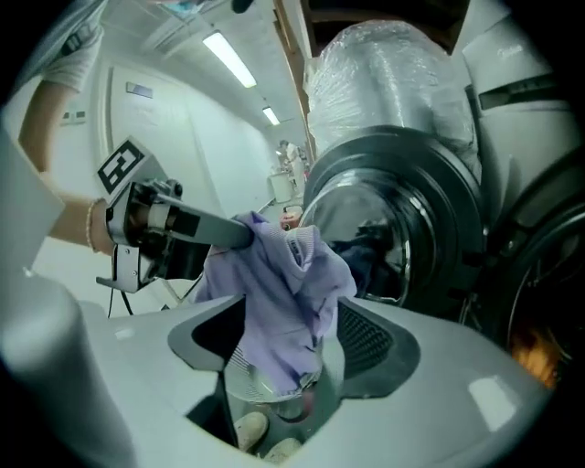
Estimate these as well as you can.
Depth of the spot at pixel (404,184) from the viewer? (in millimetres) Estimated at 171 millimetres.
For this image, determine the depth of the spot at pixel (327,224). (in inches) Maybe 10.7 inches.
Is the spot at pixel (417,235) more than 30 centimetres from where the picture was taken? no
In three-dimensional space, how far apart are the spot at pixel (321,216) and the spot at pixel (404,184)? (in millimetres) It comes to 163 millimetres.
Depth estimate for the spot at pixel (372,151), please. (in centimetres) That's 19.9 centimetres.
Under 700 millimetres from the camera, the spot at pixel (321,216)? yes
